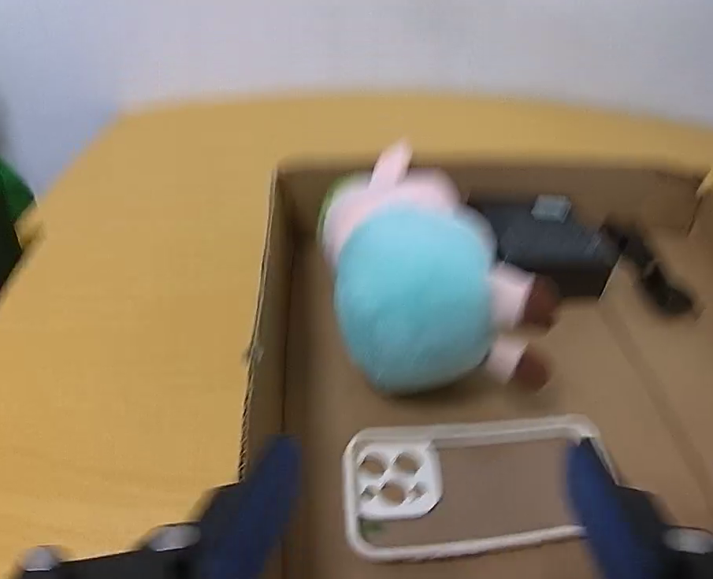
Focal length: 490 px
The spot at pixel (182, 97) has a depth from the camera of 792 millimetres.
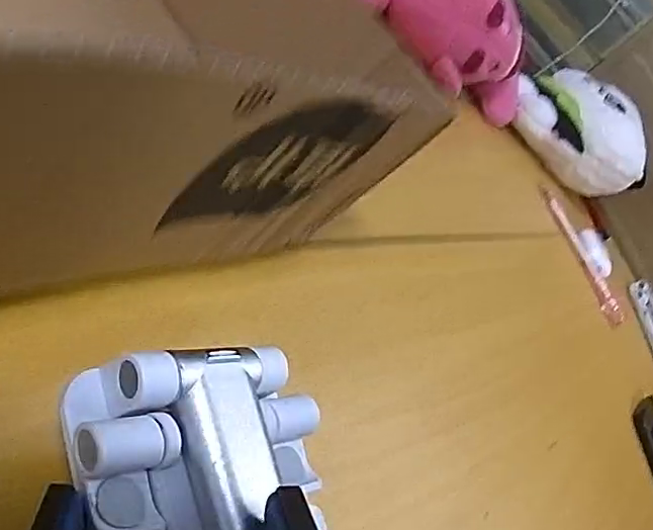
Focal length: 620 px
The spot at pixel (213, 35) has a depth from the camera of 279 millimetres.
